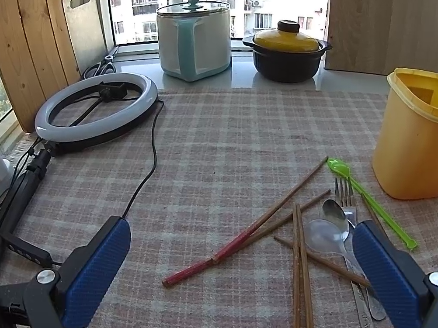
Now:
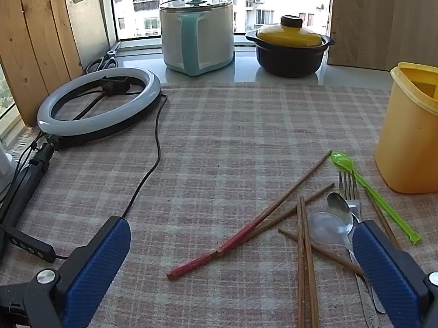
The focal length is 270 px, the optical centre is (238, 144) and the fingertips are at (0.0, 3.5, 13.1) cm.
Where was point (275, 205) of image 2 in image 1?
[271, 212]
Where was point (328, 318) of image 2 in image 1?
[324, 326]
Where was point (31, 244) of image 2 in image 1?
[28, 250]
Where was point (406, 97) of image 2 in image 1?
[402, 103]
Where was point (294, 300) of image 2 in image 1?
[289, 308]
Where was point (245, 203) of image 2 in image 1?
[240, 210]
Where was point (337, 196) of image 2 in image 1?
[333, 203]
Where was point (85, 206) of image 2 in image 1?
[82, 213]
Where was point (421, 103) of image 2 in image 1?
[418, 110]
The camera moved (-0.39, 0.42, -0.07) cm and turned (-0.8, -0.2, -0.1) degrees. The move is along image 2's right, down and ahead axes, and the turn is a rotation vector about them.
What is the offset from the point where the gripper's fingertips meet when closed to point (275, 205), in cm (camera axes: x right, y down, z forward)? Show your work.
Match in image 1: (271, 212)
Lens distortion: small
Without the rotation = (271, 212) rotated by (0.8, 0.2, 0.1) degrees = (272, 208)
Disparity in x = 272 - 275 = -3 px, too small to triangulate
Estimated depth ~ 29.1 cm
Right of the camera ~ 4.2 cm
Down from the camera ~ 6.7 cm
From the fingertips = (right, down, depth) - fingertips = (4.2, 6.7, 29.1) - (0.0, 3.5, 13.1) = (4.2, 3.2, 16.0) cm
Between the fingers? no
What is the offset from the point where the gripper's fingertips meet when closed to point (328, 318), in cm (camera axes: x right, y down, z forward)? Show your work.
Match in image 1: (324, 326)
Lens distortion: too large to triangulate
Estimated depth ~ 19.5 cm
Right of the camera ~ 8.1 cm
Down from the camera ~ 15.6 cm
From the fingertips = (right, down, depth) - fingertips = (8.1, 15.6, 19.5) - (0.0, 3.5, 13.1) = (8.1, 12.1, 6.4) cm
Between the fingers? no
